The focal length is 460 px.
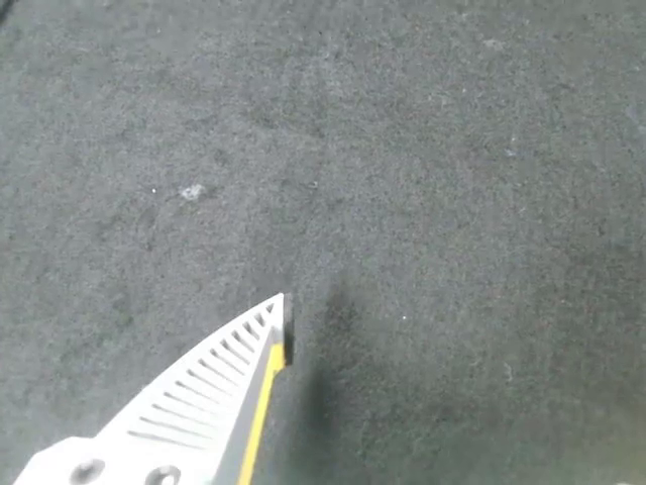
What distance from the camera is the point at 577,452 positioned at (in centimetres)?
13.0

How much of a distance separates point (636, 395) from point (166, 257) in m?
0.151

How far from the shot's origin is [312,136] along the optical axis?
166 mm

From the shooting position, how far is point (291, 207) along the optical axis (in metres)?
0.157

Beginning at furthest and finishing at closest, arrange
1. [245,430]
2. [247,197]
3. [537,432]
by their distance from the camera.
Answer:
1. [247,197]
2. [537,432]
3. [245,430]

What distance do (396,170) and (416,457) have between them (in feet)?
0.298

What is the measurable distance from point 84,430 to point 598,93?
20.6 centimetres

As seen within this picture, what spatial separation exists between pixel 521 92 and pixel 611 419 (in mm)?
112

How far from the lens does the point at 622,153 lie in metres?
0.159

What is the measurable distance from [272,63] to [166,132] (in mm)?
48

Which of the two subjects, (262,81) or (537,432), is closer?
(537,432)

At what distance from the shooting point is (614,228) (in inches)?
5.93

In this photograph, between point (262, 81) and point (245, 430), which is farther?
point (262, 81)

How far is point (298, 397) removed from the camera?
0.451 ft

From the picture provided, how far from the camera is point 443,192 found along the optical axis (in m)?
0.157

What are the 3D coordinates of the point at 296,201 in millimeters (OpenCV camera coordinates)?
(-5, -12, 158)

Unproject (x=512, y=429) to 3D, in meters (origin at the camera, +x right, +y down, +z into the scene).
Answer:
(0.058, 0.056, 0.133)

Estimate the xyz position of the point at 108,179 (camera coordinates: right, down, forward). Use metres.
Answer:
(-0.072, -0.020, 0.163)

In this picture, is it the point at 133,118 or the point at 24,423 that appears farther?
the point at 133,118

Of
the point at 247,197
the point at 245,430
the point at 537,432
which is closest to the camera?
the point at 245,430

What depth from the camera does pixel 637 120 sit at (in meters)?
0.163

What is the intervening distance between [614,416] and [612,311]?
0.031 m

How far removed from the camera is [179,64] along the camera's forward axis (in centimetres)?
17.7
